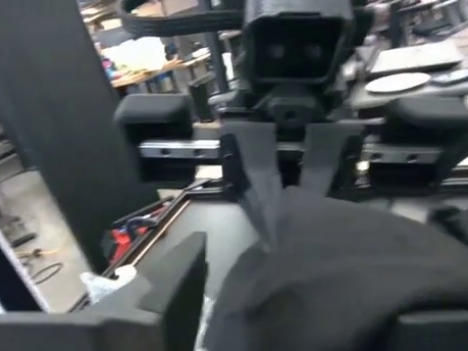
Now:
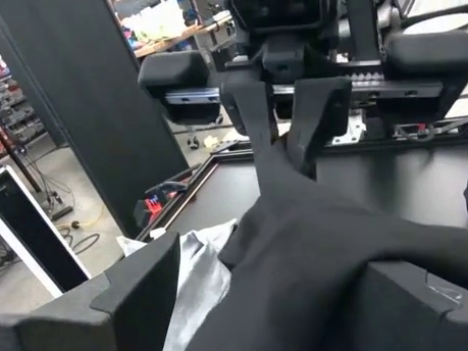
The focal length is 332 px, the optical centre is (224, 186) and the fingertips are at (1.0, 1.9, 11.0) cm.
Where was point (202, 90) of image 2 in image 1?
[186, 142]
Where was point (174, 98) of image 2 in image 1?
[152, 148]
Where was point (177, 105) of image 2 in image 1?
[153, 159]
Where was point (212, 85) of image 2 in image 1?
[198, 137]
